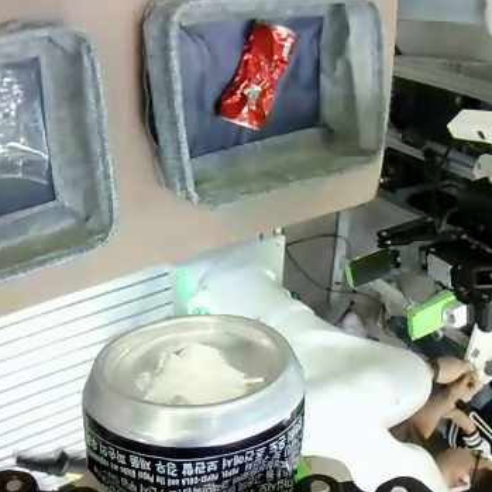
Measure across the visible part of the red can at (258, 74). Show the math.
Physical size ≈ 4.7 cm
Opposite edges: (239, 66), (277, 83)
Apparent size = √((277 − 239)² + (83 − 66)²) = 42 px
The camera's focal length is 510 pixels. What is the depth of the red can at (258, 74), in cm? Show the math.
Distance from the camera = focal length × physical size / apparent size = 510 × 4.7 / 42 = 57.1 cm
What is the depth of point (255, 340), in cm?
11.9
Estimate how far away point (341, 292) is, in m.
2.467
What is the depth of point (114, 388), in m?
0.105
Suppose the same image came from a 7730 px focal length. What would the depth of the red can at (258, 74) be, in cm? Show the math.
Distance from the camera = focal length × physical size / apparent size = 7730 × 4.7 / 42 = 865.0 cm
